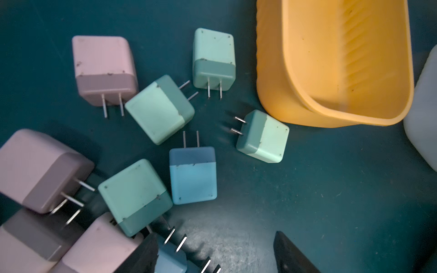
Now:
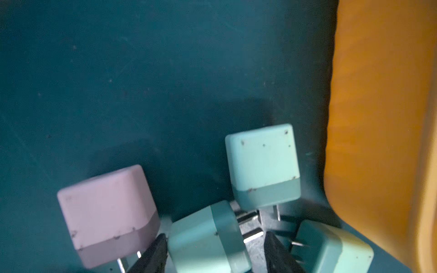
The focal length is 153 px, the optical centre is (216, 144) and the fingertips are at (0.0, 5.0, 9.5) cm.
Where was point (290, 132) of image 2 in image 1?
[231, 37]
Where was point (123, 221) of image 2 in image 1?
[117, 64]
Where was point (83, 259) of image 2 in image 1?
[80, 83]
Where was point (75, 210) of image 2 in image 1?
[85, 49]
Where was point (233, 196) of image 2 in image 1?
[192, 77]
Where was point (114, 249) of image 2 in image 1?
[107, 83]
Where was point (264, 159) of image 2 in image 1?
[213, 45]
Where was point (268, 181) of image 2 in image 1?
[214, 58]
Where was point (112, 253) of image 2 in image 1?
[105, 86]
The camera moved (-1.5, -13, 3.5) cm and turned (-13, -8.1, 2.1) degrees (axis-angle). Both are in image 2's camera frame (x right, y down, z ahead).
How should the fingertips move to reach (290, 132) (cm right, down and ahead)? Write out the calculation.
In image 1: (231, 37)
Lens distortion: small
Without the rotation = (231, 37) rotated by (13, 8.1, -2.1) degrees = (254, -31)
Parallax in y = -31 - 132 = -163 px
Pixels from centre = -31 - 144 = -175 px
Depth = (focal length * move down - pixels from centre * move ahead) / parallax = (153 * (-13) - (-175) * 3.5) / (-163) = (-1989 - (-612.5)) / (-163) = -1376.5 / (-163) = 8.4 cm
Right of the camera = (x - centre x) * depth / focal length = (290 - 216) * 8.4 / 153 = 4.1 cm
Down from the camera = (y - centre y) * depth / focal length = (132 - 144) * 8.4 / 153 = -0.7 cm
From the fingertips = (right, down, depth) - fingertips = (4.1, -0.7, 8.4) - (0.0, 5.0, 9.5) = (4.1, -5.7, -1.1) cm
Would closing now pinch that exact spot? no
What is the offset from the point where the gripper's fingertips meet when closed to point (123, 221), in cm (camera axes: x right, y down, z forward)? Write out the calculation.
In image 1: (117, 64)
Lens distortion: small
Without the rotation = (117, 64) rotated by (13, 8.1, -2.1) degrees = (130, 27)
Parallax in y = 27 - 221 = -194 px
Pixels from centre = 27 - 144 = -117 px
Depth = (focal length * move down - pixels from centre * move ahead) / parallax = (153 * (-13) - (-117) * 3.5) / (-194) = (-1989 - (-409.5)) / (-194) = -1579.5 / (-194) = 8.1 cm
Right of the camera ≈ -5.0 cm
Down from the camera ≈ 3.8 cm
From the fingertips = (right, down, depth) - fingertips = (-5.0, 3.8, 8.1) - (0.0, 5.0, 9.5) = (-5.0, -1.2, -1.4) cm
Would closing now pinch that exact spot? maybe
